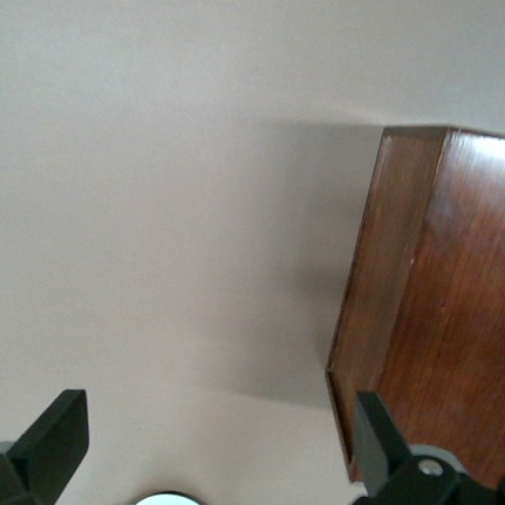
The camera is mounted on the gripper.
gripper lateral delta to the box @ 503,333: Right by 23.3 cm
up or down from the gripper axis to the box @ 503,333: Down
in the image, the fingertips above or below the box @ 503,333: Below
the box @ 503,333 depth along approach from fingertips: 22.9 cm
